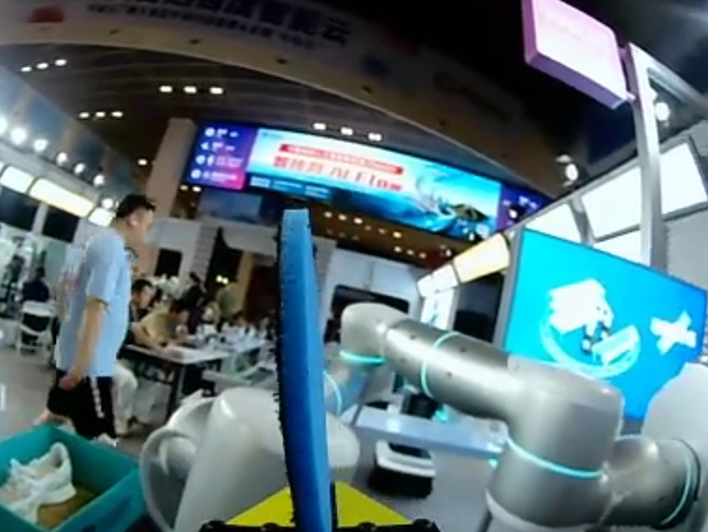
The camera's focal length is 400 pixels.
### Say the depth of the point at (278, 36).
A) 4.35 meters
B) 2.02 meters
A

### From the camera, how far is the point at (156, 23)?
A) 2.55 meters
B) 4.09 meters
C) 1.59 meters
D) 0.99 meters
B

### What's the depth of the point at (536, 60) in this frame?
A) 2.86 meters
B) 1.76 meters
B

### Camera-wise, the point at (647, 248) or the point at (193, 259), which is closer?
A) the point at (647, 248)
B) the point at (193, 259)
A

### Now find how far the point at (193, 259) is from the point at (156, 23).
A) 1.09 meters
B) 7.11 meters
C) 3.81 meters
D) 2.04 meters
C

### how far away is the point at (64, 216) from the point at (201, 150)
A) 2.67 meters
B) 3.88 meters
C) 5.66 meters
A

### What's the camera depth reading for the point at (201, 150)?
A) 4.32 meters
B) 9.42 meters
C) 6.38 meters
C

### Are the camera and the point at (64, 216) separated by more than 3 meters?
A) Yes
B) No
A

